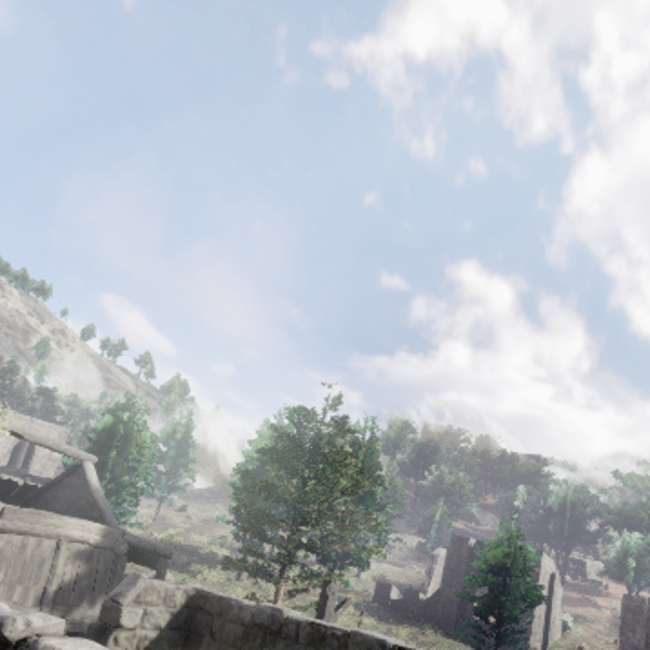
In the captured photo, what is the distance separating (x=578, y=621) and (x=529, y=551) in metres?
28.5

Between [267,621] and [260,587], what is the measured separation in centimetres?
2978

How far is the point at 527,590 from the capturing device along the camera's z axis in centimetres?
2370

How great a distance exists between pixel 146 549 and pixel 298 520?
19.8 feet

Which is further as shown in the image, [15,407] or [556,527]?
[15,407]

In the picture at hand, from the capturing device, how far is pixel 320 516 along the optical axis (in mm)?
21607

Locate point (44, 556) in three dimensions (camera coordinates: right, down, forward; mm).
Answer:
(-9509, 8083, 19609)

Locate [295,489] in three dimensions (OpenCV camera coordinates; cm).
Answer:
(-112, 663, 2217)

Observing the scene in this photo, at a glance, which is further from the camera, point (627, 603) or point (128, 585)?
point (627, 603)

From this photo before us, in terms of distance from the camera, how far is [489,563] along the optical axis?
24074 millimetres

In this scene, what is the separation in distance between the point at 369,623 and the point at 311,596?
532 centimetres

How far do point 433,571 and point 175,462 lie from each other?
31194mm

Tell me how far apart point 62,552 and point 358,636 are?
50.3 ft

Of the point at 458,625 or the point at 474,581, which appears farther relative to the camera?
the point at 458,625

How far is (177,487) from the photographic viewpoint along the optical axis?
62.1 m

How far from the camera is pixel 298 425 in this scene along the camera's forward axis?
75.8ft

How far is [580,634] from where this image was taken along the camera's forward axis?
40841 millimetres

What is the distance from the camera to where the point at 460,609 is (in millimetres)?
34035

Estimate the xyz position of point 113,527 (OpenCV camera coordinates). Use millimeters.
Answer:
(-8010, 7934, 21908)

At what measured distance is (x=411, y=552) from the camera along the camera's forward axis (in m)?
70.0

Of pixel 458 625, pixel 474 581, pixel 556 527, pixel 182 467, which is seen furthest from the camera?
pixel 556 527

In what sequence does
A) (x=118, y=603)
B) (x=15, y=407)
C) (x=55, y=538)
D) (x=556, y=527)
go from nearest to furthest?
(x=118, y=603) < (x=55, y=538) < (x=556, y=527) < (x=15, y=407)

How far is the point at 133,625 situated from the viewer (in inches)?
389
